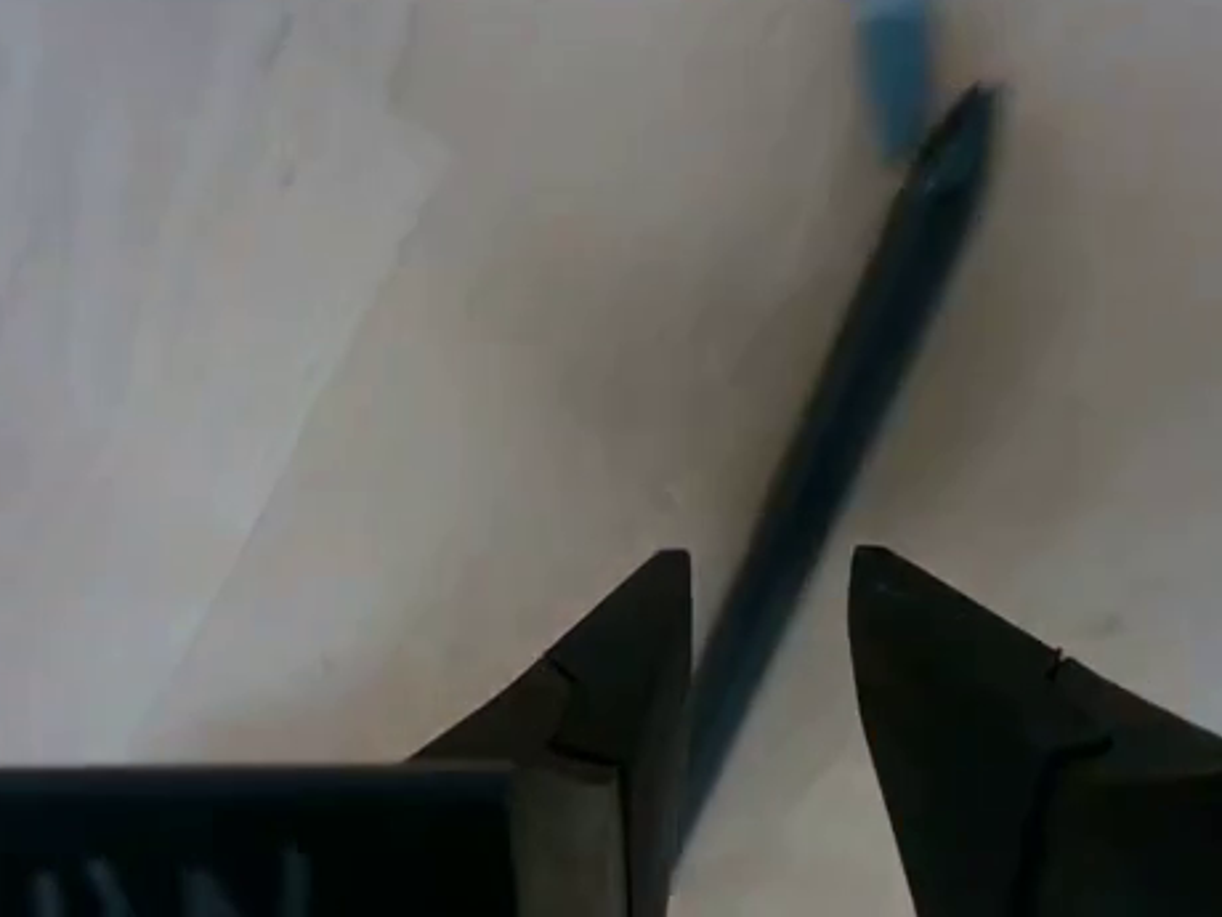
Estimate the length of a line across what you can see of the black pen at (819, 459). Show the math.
True size ≈ 1.1 cm
Edges: (786, 445), (857, 475)
Size in the image = √((857 − 786)² + (475 − 445)²) = 77 px
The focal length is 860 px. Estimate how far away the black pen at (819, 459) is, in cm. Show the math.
Depth = focal length × true size ÷ size in the image = 860 × 1.1 ÷ 77 = 12.3 cm
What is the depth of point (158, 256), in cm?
13.2
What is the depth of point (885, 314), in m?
0.119
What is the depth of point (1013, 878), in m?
0.061
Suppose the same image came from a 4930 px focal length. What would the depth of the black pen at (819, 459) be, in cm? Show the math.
Depth = focal length × true size ÷ size in the image = 4930 × 1.1 ÷ 77 = 70.4 cm
